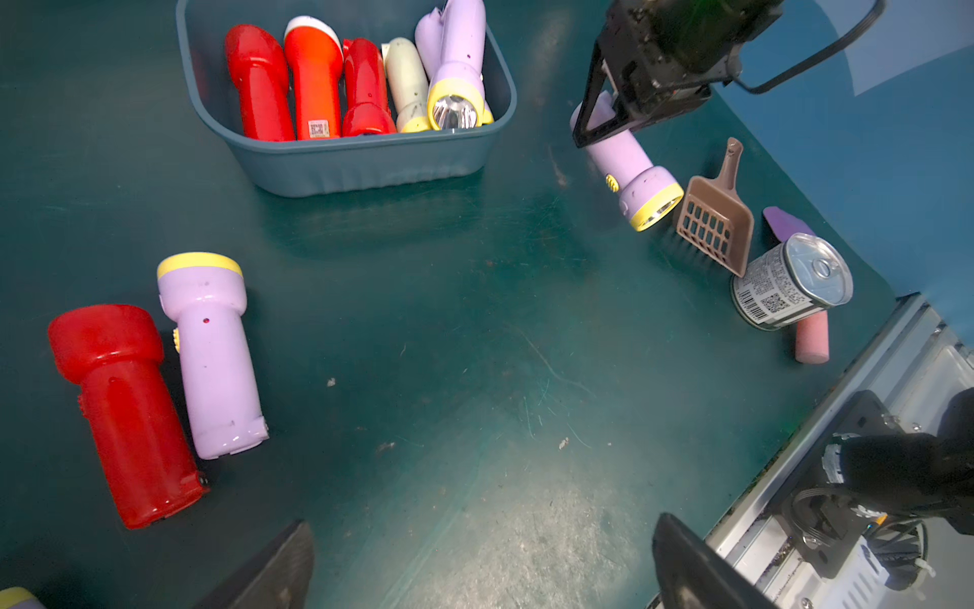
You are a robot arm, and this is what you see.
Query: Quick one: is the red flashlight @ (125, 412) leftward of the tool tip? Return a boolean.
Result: True
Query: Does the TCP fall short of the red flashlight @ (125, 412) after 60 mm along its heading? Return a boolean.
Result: True
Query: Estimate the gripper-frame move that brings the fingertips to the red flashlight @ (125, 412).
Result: 196 mm left, 40 mm down, 82 mm forward
